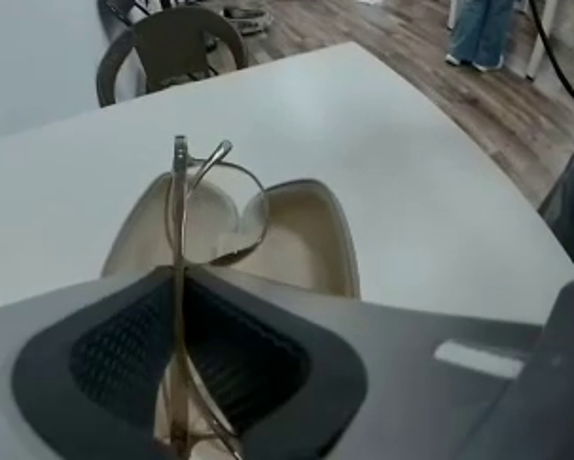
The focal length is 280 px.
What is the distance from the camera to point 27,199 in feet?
0.79

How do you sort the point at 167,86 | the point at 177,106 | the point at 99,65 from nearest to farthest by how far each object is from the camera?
the point at 177,106
the point at 99,65
the point at 167,86

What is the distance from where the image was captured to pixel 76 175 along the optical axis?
26.4 centimetres

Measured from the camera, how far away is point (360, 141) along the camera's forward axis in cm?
28.9

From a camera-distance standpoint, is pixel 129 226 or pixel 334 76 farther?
pixel 334 76

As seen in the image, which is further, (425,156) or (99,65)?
(99,65)

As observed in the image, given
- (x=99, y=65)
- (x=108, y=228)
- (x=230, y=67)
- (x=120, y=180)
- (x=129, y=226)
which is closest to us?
(x=129, y=226)

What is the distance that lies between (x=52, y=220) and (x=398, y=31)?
256.1 cm

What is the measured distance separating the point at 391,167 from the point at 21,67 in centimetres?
68.4

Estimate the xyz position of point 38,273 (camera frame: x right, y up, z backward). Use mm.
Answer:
(-215, -58, -204)

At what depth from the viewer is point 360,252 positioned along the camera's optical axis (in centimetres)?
23.4

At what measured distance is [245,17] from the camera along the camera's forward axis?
199.7 centimetres

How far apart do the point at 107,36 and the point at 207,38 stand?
54.3 cm

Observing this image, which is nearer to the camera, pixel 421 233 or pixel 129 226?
pixel 129 226

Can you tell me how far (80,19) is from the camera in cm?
63.3

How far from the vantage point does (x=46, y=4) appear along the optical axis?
40.9cm

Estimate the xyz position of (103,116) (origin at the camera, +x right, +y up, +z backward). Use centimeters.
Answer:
(-25.3, 15.0, -31.9)

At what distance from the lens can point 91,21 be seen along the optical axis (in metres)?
0.73

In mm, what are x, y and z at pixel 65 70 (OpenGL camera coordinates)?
(-599, 417, -535)

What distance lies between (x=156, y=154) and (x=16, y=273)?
19.4 centimetres

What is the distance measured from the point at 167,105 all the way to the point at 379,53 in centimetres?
194.4

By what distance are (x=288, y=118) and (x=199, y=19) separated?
85.3cm

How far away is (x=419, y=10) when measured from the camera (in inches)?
85.92
